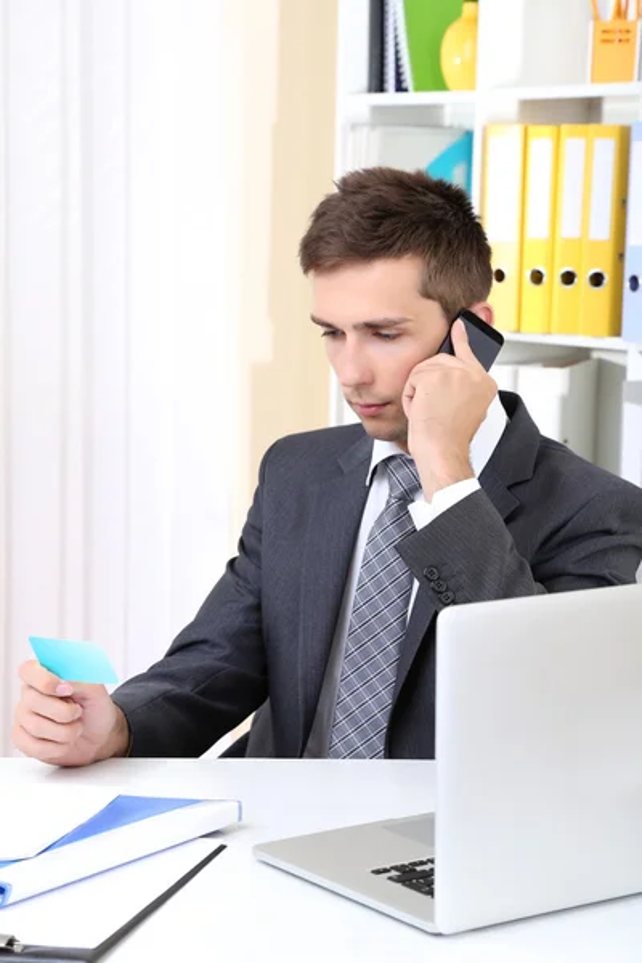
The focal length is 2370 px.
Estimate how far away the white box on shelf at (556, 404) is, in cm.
456.7
